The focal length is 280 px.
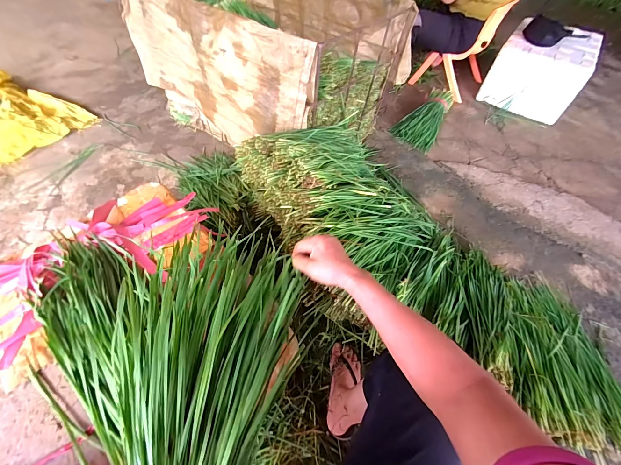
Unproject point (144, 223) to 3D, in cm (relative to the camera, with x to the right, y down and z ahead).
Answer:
(-39.7, -2.2, 68.0)

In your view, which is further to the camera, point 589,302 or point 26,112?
point 26,112

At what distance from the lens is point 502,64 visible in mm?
1423

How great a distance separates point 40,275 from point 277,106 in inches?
28.41

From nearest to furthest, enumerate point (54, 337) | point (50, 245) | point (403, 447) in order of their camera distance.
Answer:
1. point (403, 447)
2. point (54, 337)
3. point (50, 245)

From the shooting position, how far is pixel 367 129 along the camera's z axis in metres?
1.360

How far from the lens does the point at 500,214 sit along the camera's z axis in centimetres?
119.2

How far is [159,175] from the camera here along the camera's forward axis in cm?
120.0

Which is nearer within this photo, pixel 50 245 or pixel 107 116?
pixel 50 245

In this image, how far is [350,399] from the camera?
0.604m

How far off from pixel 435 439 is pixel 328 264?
0.270 m

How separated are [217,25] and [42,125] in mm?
1071

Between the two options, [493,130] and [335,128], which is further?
[493,130]

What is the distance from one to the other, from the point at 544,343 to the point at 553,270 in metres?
0.370

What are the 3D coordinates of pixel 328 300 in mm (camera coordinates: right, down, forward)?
(50, 193, 809)

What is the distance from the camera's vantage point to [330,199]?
0.737m

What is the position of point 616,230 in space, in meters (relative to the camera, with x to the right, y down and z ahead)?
(1.248, -0.007, 1.162)

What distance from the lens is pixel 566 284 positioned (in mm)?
1018

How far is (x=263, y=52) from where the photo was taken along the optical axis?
2.634 ft

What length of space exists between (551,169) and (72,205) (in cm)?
209.0

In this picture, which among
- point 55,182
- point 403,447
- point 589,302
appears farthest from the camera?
point 55,182

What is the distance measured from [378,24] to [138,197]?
1062 millimetres

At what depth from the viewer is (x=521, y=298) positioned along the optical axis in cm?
91.3
